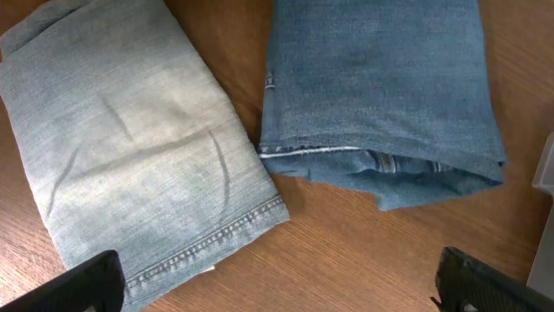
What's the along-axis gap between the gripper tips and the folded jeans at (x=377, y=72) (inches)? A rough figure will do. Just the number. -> 7
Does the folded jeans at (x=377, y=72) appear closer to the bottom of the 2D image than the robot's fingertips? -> no
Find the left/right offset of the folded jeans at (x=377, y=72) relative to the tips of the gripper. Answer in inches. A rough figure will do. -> right by 3
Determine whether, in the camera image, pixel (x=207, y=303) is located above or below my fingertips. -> below
